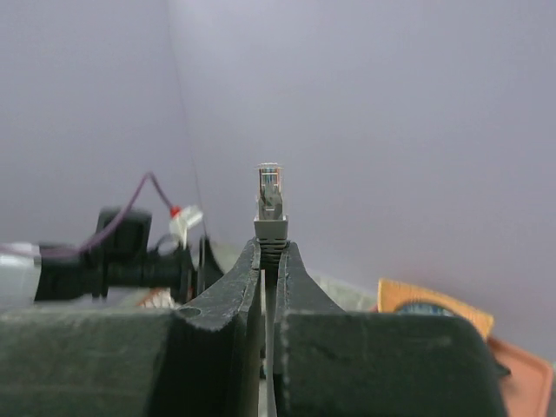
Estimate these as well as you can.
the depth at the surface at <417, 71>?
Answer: 24.2 inches.
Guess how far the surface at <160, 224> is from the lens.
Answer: 40.4 inches.
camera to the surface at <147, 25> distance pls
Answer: 34.3 inches.
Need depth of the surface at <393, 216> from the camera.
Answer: 29.8 inches.
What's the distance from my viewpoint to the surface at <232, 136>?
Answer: 37.5 inches.
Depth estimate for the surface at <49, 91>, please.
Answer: 28.4 inches.
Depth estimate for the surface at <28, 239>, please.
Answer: 29.2 inches.
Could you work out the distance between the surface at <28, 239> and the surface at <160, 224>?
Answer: 13.5 inches.
